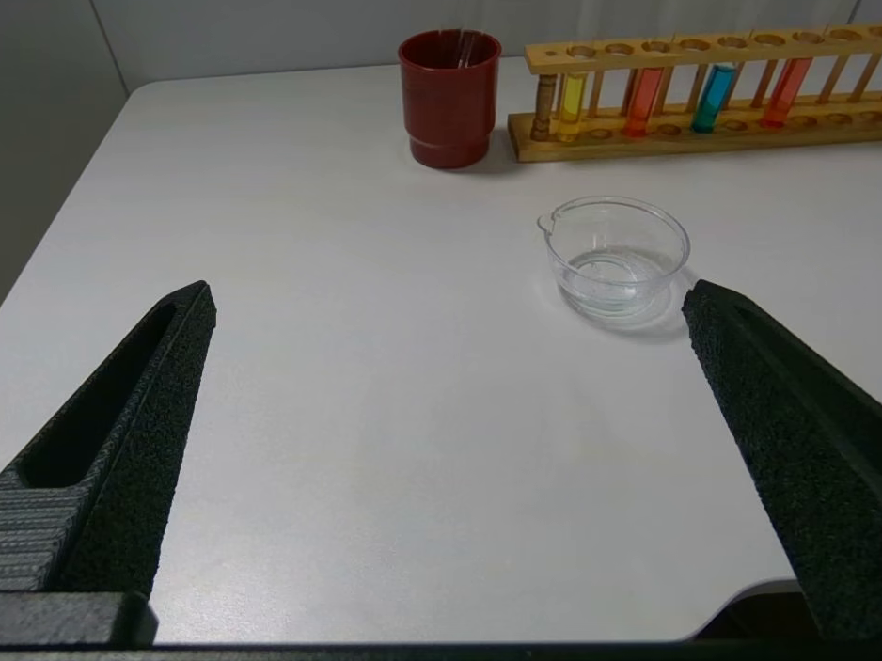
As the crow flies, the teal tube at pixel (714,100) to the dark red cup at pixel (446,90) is 22.3 centimetres.
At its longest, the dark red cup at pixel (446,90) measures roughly 11.6 centimetres.
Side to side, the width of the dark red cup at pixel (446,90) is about 7.4 centimetres.
